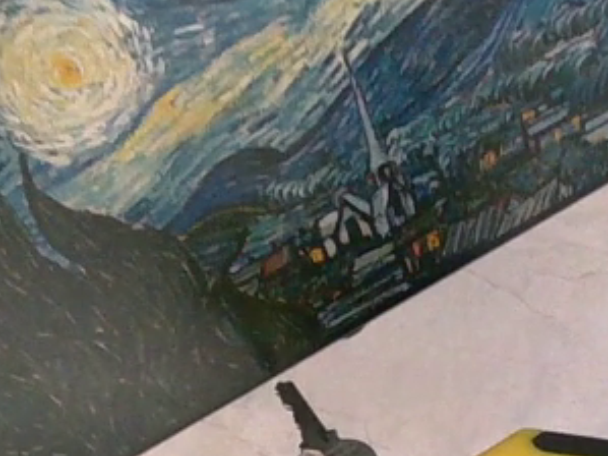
camera-nearest of the point at (474,363) and the point at (306,165): point at (306,165)
lens-to-point at (141,222) distance (m): 0.157
the point at (509,271) range from camera (m): 0.344
viewer distance to the point at (432,375) (m): 0.353
